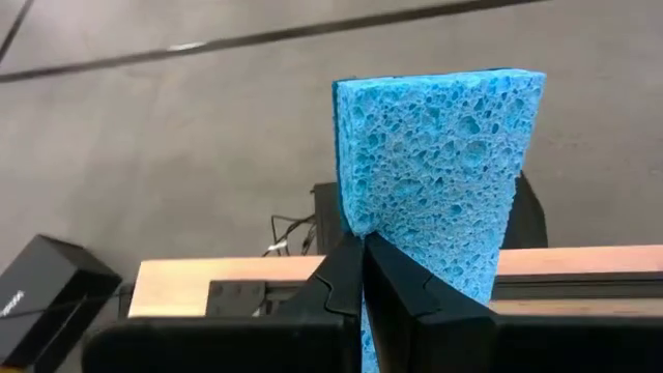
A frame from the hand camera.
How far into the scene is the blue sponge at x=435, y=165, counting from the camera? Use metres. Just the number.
0.10
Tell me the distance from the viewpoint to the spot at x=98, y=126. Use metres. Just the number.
1.75
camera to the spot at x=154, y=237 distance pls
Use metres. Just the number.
1.42
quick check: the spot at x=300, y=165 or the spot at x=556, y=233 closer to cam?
spot at x=556, y=233
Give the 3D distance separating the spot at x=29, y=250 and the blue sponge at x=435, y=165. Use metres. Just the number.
1.65
